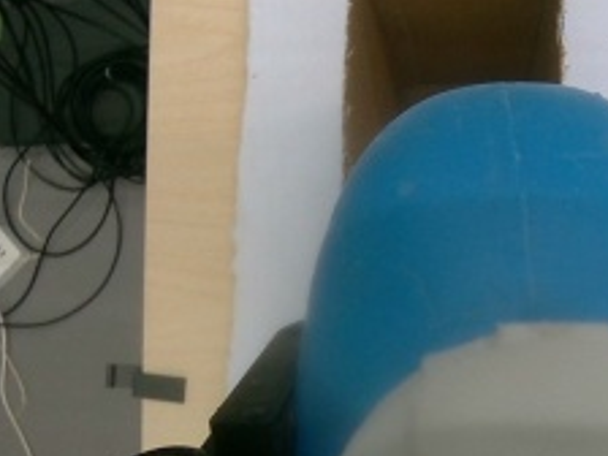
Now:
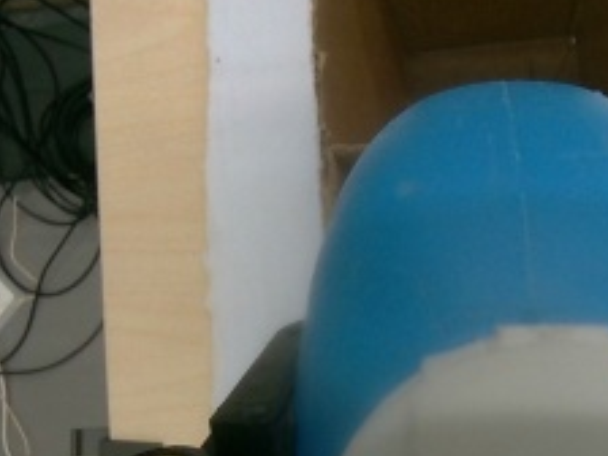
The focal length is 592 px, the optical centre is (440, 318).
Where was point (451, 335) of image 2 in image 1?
moved
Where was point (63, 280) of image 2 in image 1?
[68, 242]
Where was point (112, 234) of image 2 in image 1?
[156, 207]
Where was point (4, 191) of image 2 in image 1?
[17, 154]
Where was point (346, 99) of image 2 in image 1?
[360, 133]
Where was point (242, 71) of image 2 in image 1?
[273, 86]
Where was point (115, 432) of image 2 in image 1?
[147, 367]
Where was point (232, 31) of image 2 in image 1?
[267, 53]
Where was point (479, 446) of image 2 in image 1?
moved
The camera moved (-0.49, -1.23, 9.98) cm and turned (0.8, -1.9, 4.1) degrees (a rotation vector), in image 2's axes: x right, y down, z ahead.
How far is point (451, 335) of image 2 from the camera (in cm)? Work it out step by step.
Match in image 1: it moved, so can't triangulate
Depth ≈ 7.5 cm
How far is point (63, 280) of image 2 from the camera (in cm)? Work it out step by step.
Match in image 1: (68, 242)
Lens distortion: small
With the camera's turn undone = (68, 242) rotated by (-0.8, 1.9, -4.1) degrees = (91, 277)
Shift in x = 91 − 63 = 28 px
Pixels from centre = 91 − 440 = -349 px
Depth = (focal length × move right − pixels from centre × move ahead) / shift = (592 × (-0.49) − (-349) × 9.98) / 28 = (-290.08 − (-3483.02)) / 28 = 3192.94 / 28 = 114.0 cm
